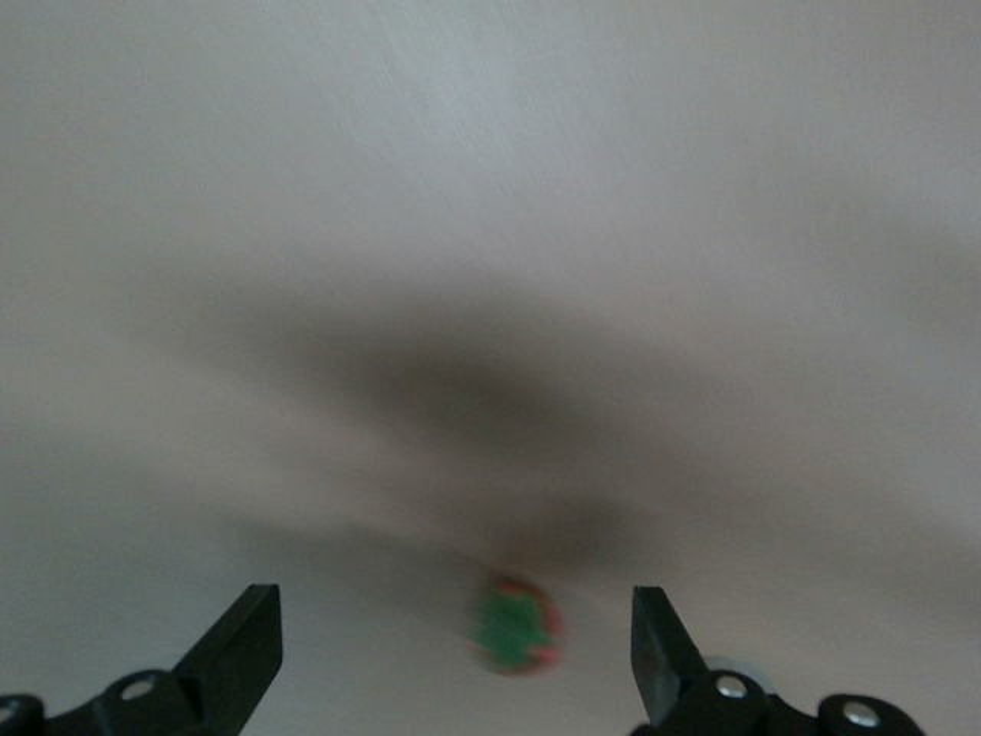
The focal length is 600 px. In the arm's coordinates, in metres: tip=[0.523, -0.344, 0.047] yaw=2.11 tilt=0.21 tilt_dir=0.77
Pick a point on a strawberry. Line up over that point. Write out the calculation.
Strawberry: pixel (517, 623)
Where the gripper would land: (458, 506)
Offset right in the image ≈ 0.020 m
Offset up in the image ≈ -0.049 m
Image right, in the arm's axes = (cos(yaw), sin(yaw)) = (cos(2.11), sin(2.11)) = (-0.513, 0.858)
Image up, in the arm's axes = (-sin(yaw), cos(yaw)) = (-0.858, -0.513)
Move = offset right × image right + offset up × image up = 0.020 × (-0.513, 0.858) + (-0.049) × (-0.858, -0.513) = (0.032, 0.042) m
Target = tip + move = (0.523, -0.344) + (0.032, 0.042) = (0.555, -0.302) m
Length of the move = √(0.032² + 0.042²) = 0.053 m
Lined up before moving (within 0.02 m)? 0.053 ≥ 0.02, so no
